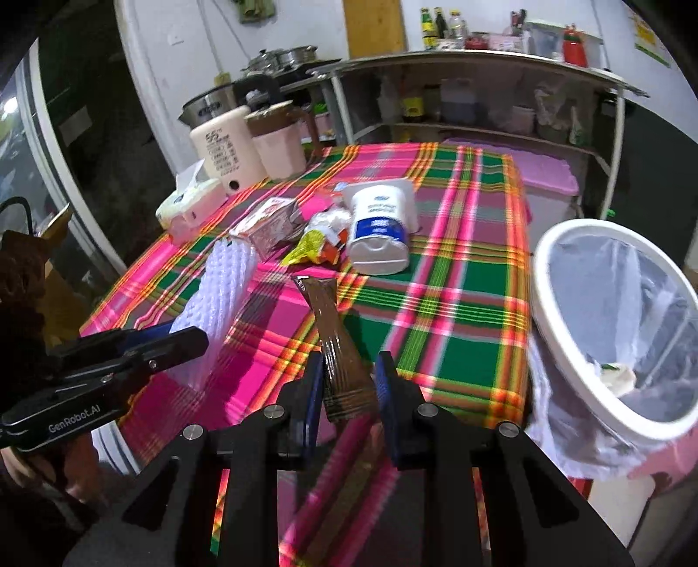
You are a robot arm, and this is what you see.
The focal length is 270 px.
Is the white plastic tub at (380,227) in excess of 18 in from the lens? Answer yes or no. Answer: No.
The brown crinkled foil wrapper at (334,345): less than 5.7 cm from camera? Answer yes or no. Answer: No.
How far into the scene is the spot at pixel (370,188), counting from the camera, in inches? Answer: Around 8.4 in.
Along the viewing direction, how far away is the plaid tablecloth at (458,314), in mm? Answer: Around 174 mm.
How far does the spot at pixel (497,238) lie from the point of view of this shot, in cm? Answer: Around 21.6 cm.
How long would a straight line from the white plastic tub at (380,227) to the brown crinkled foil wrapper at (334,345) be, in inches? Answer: Around 3.9 in.
